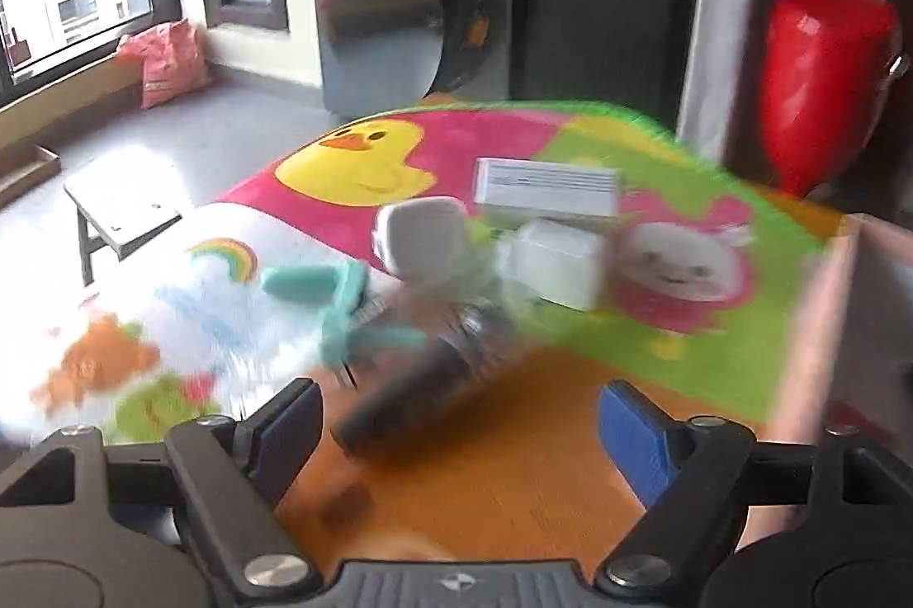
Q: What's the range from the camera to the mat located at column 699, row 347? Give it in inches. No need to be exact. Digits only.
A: 11
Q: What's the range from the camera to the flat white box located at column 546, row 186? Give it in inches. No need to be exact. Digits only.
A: 11
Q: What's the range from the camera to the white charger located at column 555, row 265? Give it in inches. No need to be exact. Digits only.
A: 12
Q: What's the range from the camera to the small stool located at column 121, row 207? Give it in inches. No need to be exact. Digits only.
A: 39
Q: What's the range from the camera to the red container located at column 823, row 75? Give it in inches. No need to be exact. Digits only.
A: 36
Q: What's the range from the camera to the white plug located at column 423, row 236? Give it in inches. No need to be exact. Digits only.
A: 12
